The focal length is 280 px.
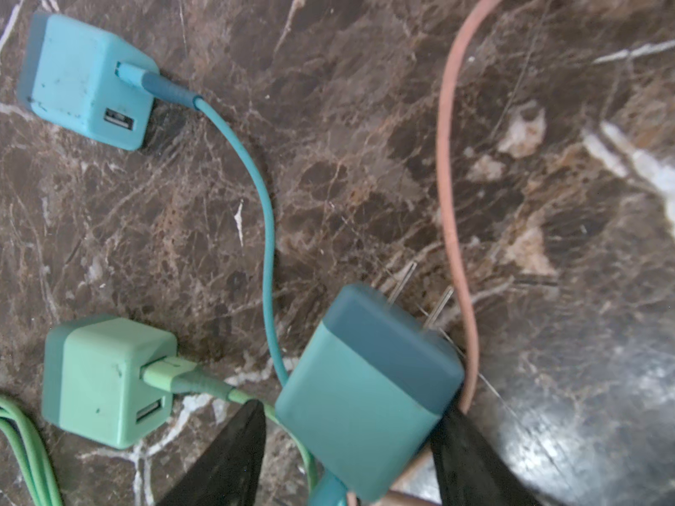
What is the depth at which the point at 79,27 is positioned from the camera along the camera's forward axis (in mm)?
115

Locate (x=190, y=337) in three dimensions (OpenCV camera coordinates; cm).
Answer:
(-6.8, 3.7, 13.4)

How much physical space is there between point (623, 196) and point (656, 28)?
1.77 inches

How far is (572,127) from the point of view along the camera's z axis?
0.276ft

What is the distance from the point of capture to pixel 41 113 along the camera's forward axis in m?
0.124

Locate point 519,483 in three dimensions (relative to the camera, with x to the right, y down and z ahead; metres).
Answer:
(0.039, 0.046, 0.060)

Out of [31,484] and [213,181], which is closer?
[213,181]

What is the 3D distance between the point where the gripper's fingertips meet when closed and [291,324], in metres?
0.038

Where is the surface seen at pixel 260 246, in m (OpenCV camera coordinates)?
(-0.032, -0.003, 0.121)

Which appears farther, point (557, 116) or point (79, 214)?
point (79, 214)

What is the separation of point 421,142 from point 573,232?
0.055m

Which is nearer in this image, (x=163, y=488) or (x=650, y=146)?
(x=650, y=146)

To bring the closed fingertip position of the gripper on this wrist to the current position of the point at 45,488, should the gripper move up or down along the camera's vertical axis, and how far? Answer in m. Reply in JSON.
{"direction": "down", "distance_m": 0.072}

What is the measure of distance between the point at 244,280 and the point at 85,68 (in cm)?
9.9

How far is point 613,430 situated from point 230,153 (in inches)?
6.45

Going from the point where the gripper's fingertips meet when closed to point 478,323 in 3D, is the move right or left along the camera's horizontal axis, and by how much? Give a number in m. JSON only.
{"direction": "right", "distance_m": 0.045}

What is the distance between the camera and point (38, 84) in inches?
4.79

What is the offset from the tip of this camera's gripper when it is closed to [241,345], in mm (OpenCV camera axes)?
(-44, -12, 30)

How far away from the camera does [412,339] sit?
0.077 meters

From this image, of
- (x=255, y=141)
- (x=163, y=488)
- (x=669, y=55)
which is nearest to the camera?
(x=669, y=55)

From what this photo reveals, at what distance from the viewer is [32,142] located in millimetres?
168

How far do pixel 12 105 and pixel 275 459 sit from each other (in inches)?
9.30

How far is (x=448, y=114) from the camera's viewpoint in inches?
3.76

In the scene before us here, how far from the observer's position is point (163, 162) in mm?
137

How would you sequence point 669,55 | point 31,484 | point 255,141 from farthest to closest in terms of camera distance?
point 31,484 > point 255,141 > point 669,55

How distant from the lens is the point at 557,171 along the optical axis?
8.6cm

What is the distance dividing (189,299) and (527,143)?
146mm
